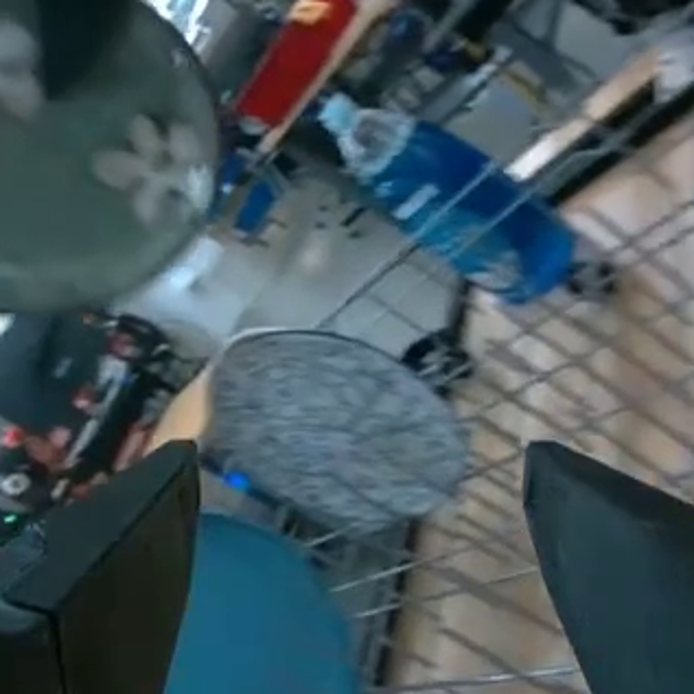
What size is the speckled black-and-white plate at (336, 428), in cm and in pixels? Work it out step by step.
Physical span ≈ 21.1 cm
Opposite edges: (215, 366), (454, 491)
Span in the image = sqrt((454 - 215)^2 + (491 - 366)^2) = 270 px
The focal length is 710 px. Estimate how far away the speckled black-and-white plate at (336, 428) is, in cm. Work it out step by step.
Distance from the camera = focal length * physical span / span in the image = 710 * 21.1 / 270 = 55.5 cm
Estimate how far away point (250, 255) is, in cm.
574.5
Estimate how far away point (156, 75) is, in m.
0.43
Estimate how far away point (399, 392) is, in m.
0.52
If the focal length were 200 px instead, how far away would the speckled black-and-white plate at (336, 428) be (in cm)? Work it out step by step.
Distance from the camera = focal length * physical span / span in the image = 200 * 21.1 / 270 = 15.6 cm
